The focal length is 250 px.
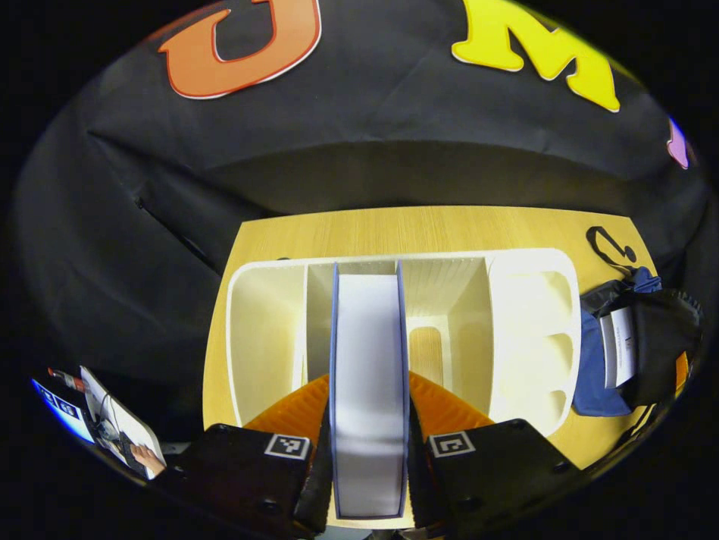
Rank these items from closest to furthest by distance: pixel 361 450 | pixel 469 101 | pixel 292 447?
pixel 292 447 < pixel 361 450 < pixel 469 101

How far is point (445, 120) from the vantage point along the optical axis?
19.7 cm

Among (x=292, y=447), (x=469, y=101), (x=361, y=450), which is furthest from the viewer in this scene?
(x=469, y=101)

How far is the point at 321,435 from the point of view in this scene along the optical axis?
0.080m

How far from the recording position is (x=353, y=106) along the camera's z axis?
19.6 centimetres

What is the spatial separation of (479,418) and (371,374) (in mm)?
59

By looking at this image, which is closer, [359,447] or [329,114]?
[359,447]

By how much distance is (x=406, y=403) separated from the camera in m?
0.098

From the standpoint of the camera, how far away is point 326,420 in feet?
0.303

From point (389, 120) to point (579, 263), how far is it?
0.311 metres

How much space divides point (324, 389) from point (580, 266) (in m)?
0.338

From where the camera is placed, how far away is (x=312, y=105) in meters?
0.195

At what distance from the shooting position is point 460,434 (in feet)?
0.214

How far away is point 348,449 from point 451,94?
12.59 inches

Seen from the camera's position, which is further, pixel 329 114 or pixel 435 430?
pixel 329 114

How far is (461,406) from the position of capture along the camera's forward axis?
0.093 m

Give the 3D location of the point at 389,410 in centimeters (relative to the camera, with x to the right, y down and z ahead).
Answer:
(1.3, 7.7, 9.9)

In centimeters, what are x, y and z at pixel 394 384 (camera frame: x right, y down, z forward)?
(1.7, 6.4, 10.6)

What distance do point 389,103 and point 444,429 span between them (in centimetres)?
28.9

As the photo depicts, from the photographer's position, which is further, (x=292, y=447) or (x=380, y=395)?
(x=380, y=395)

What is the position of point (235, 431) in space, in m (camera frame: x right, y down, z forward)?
(-0.050, 0.071, 0.066)

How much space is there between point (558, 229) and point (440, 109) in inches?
9.67

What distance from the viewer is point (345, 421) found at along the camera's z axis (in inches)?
3.83
